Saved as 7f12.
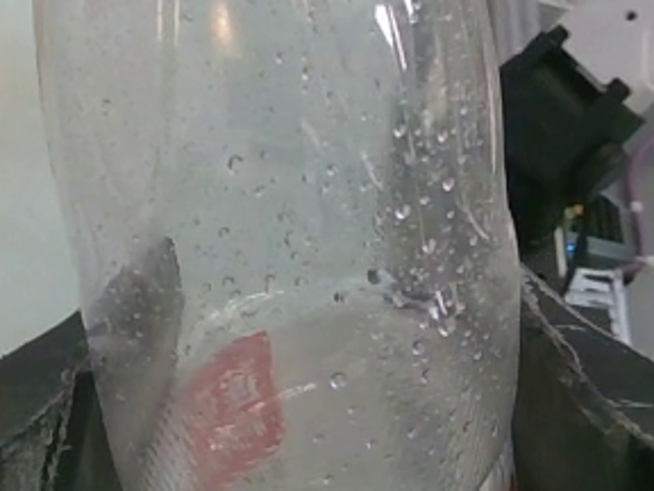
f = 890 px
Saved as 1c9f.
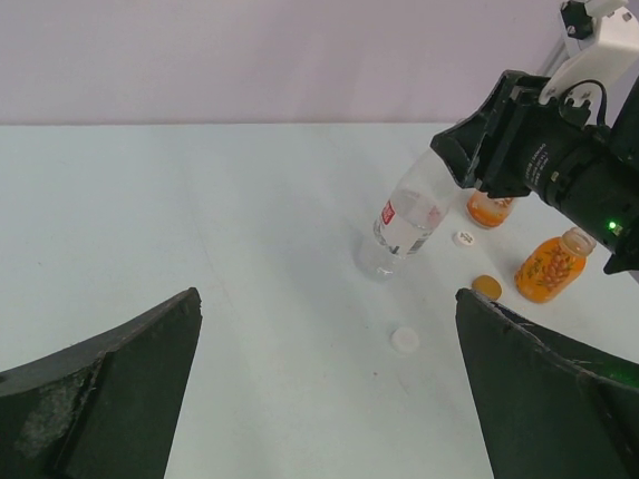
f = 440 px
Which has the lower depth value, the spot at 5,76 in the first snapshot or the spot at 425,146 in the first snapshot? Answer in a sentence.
The nearer to the camera, of the spot at 5,76 in the first snapshot and the spot at 425,146 in the first snapshot, is the spot at 425,146 in the first snapshot.

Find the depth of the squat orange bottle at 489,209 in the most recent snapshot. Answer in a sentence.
From the lens, the squat orange bottle at 489,209 in the most recent snapshot is about 66.5 cm away.

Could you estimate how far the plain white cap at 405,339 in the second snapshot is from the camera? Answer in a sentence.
The camera sees the plain white cap at 405,339 in the second snapshot at a depth of 51.5 cm.

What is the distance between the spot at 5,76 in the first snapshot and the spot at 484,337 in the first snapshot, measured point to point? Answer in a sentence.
The spot at 5,76 in the first snapshot and the spot at 484,337 in the first snapshot are 54.7 cm apart.

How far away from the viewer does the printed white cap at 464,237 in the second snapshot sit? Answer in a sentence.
The camera sees the printed white cap at 464,237 in the second snapshot at a depth of 65.9 cm.

